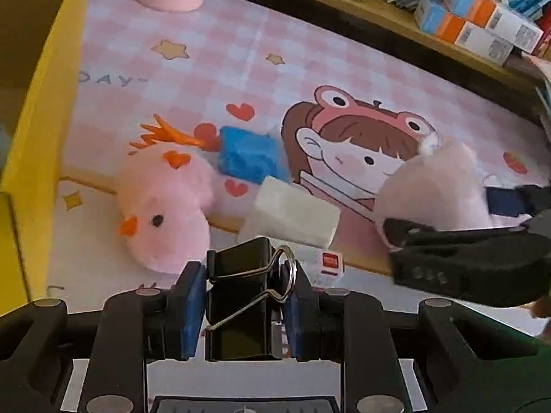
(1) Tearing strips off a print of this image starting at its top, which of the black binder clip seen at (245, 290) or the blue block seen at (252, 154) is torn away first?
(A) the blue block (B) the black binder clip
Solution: A
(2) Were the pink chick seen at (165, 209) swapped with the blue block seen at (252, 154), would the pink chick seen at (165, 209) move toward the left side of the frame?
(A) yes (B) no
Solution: B
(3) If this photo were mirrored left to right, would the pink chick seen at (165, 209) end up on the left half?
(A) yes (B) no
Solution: B
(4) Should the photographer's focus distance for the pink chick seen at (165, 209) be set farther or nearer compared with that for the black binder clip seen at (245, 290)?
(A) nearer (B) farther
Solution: B
